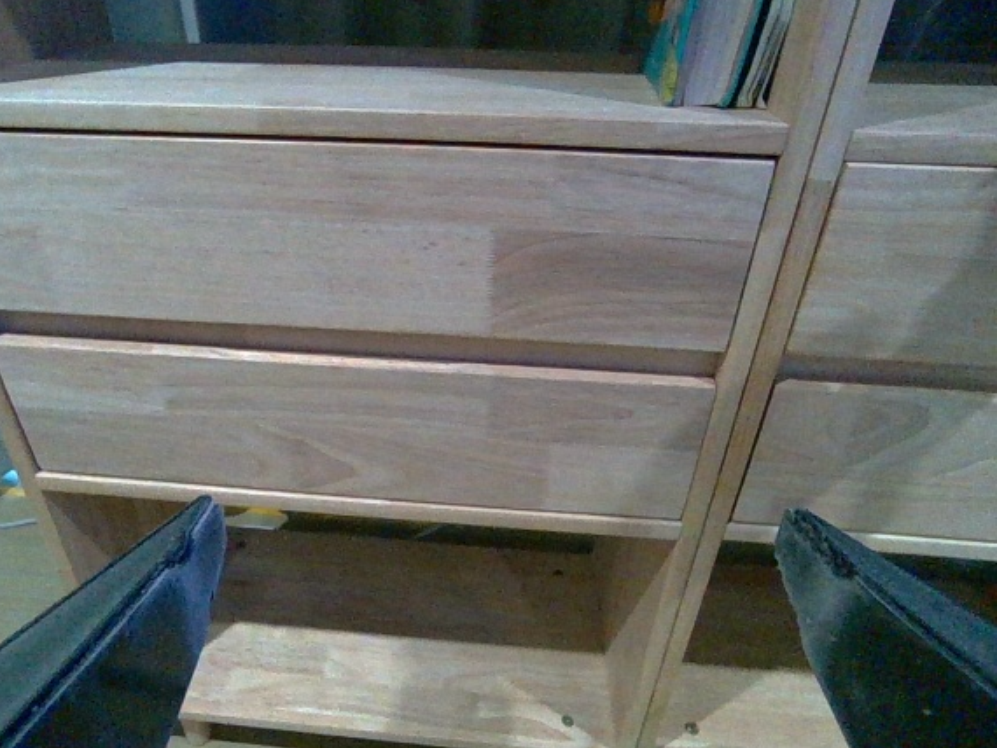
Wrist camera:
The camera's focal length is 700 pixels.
### How far ahead of the fingertips, along the approach axis, is the drawer fronts (cm)?
about 36.3 cm

### Give the horizontal offset in the image from the fingertips to the drawer fronts. Measure in cm.
left 7.4 cm

